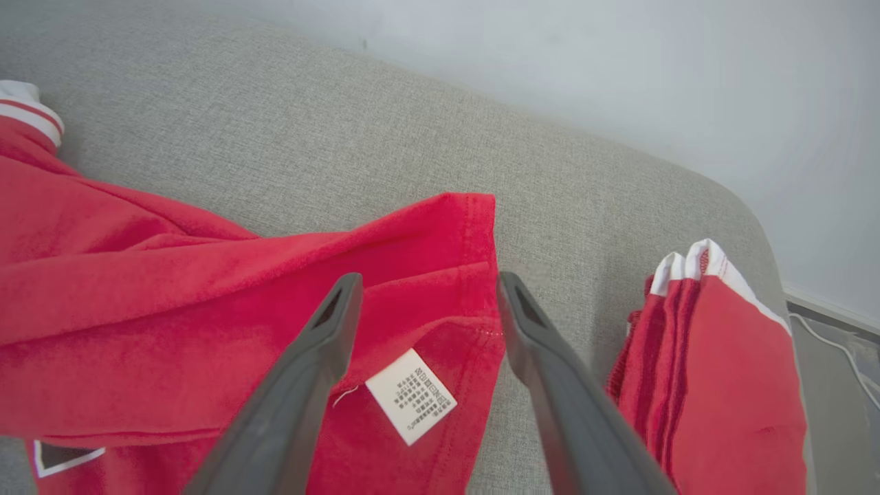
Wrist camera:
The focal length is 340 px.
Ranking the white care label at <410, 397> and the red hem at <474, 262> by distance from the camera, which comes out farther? the red hem
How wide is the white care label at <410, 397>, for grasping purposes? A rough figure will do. approx. 24 mm
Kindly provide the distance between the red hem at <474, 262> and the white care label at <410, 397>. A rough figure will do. approx. 79 mm
